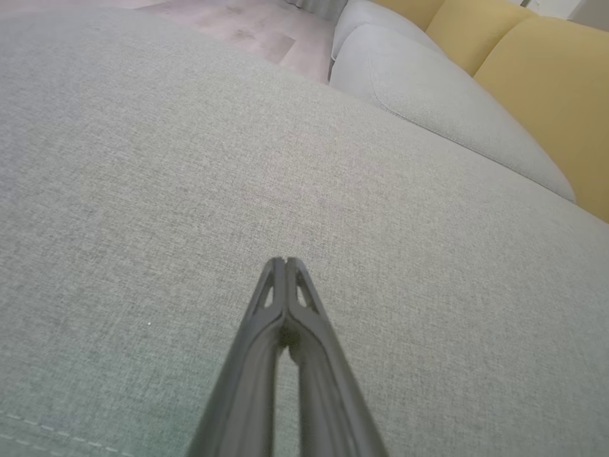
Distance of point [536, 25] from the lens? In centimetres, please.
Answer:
125.4 centimetres.
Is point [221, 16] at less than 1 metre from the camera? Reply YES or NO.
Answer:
NO.
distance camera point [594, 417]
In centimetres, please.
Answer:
19.8 centimetres.
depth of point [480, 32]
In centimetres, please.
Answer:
161.7 centimetres.
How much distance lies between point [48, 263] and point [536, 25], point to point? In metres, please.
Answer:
1.721 metres.
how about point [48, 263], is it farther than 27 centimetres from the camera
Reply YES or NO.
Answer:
NO.
